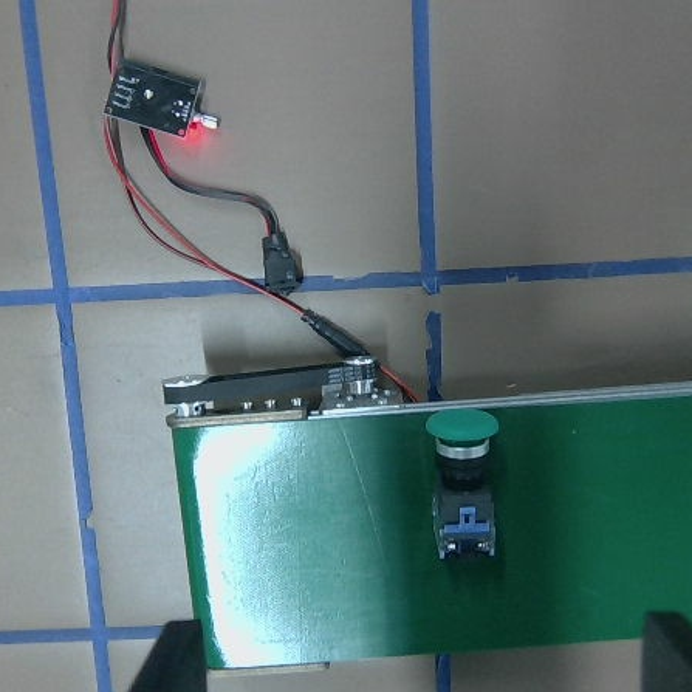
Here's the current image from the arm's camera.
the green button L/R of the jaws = right
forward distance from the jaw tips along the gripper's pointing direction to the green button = 23.9 cm
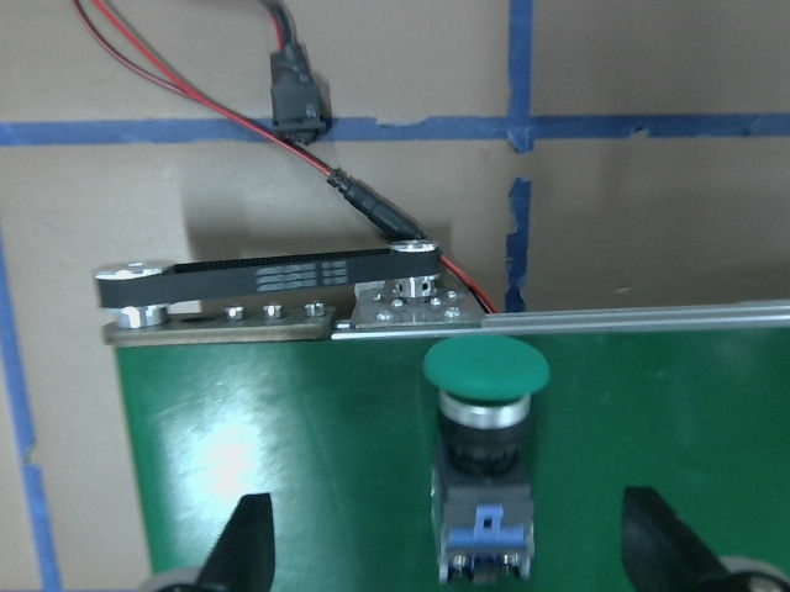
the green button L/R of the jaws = right
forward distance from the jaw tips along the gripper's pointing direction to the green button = 3.4 cm
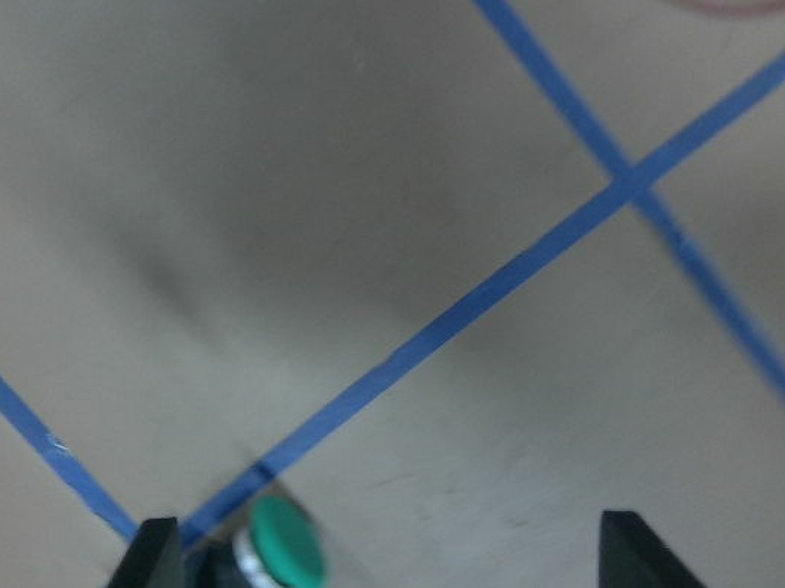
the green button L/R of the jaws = left
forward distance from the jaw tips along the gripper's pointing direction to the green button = 8.3 cm
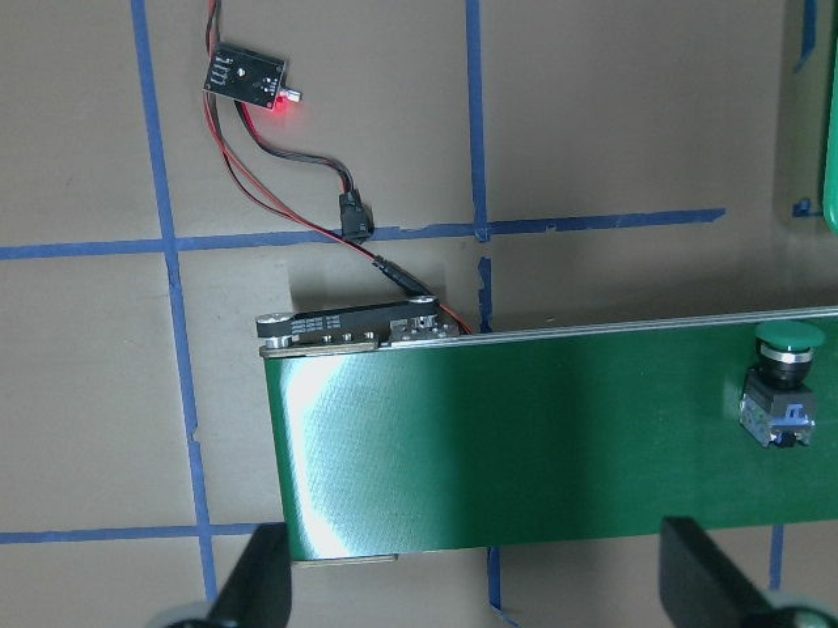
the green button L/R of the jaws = right
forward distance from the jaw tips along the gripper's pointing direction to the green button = 24.2 cm
